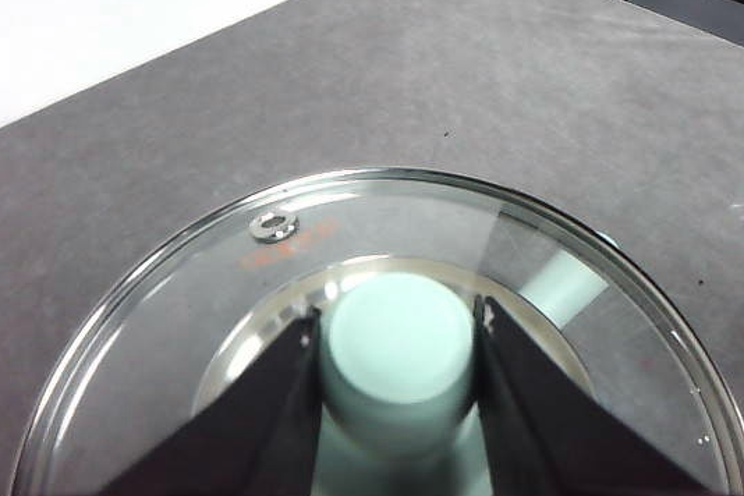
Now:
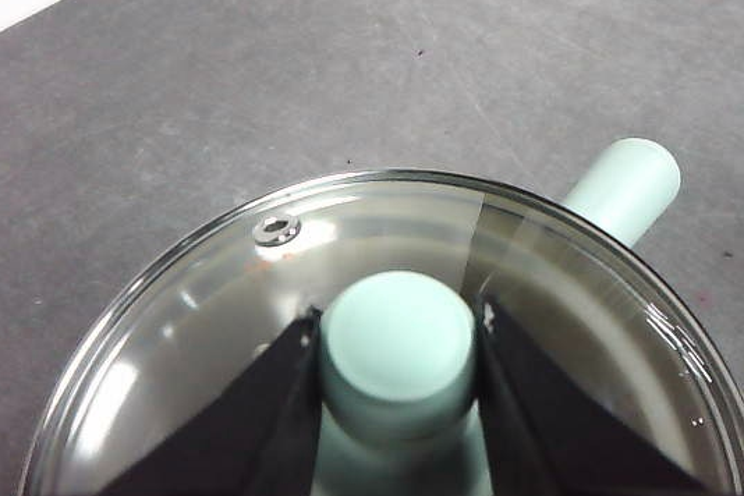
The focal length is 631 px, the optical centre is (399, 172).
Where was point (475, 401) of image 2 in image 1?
moved
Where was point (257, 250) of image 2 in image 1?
moved
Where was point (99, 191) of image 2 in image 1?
[182, 223]
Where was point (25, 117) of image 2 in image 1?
[124, 156]
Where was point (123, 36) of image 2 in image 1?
[205, 96]
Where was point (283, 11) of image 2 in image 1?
[336, 87]
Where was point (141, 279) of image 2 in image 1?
moved
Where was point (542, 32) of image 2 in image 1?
[548, 127]
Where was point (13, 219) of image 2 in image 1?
[113, 238]
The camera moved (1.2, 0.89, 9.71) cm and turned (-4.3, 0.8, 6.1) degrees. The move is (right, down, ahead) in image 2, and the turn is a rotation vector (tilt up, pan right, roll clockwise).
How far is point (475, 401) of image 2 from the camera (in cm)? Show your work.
Same point in image 1: it moved, so can't triangulate
Depth ≈ 11.4 cm
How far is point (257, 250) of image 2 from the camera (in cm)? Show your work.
Same point in image 1: it moved, so can't triangulate
Depth ≈ 17.1 cm
